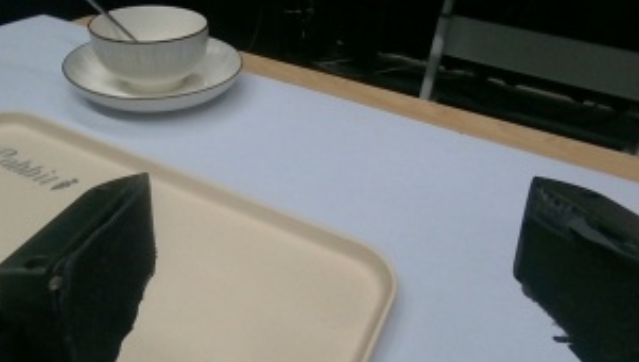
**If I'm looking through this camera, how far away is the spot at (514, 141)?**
20.0 inches

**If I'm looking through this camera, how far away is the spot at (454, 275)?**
12.2 inches

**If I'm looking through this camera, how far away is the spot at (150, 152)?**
15.4 inches

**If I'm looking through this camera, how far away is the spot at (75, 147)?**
14.8 inches

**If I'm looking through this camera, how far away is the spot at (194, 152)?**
15.6 inches

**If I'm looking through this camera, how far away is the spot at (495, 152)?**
17.7 inches

